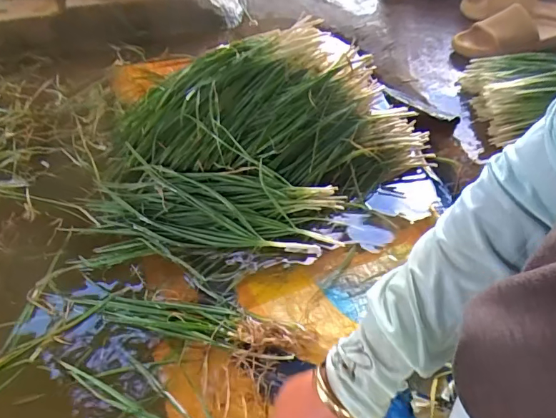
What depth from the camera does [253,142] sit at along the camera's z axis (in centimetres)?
66.2

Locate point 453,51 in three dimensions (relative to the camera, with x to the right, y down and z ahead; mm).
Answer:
(378, -340, 934)

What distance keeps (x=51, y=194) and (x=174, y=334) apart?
35.0cm

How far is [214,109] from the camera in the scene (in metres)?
0.68

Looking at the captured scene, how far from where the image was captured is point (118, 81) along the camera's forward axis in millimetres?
951

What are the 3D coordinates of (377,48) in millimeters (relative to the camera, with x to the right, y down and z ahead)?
(231, -372, 1003)

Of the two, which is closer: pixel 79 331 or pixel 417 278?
pixel 417 278

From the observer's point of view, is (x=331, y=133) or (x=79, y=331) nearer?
(x=79, y=331)

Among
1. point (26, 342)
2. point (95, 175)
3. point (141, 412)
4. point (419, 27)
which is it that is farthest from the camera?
point (419, 27)

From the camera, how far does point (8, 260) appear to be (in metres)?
0.61

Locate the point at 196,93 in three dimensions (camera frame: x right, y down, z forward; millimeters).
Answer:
(-130, -185, 695)

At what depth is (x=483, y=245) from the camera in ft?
1.04

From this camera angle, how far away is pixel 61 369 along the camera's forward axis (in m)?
0.50

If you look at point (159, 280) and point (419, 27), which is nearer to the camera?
point (159, 280)

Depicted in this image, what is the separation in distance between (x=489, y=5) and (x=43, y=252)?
3.590 ft

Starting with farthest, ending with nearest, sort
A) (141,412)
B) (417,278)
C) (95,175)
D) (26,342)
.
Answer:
(95,175) > (26,342) > (141,412) > (417,278)

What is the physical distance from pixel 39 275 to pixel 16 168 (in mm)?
268

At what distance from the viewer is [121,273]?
59.3cm

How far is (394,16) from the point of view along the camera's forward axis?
3.609ft

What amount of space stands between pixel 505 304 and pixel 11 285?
59.5 cm

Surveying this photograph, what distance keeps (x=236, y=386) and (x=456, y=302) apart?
284 millimetres

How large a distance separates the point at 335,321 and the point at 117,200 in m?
0.39

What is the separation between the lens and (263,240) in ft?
2.04
